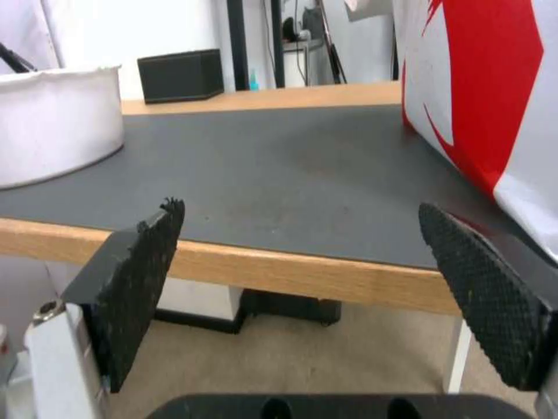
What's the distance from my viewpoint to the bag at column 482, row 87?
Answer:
18.0 centimeters
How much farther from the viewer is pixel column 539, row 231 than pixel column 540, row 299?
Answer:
10.1 centimeters
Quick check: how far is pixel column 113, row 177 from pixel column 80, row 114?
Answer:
7.9 centimeters
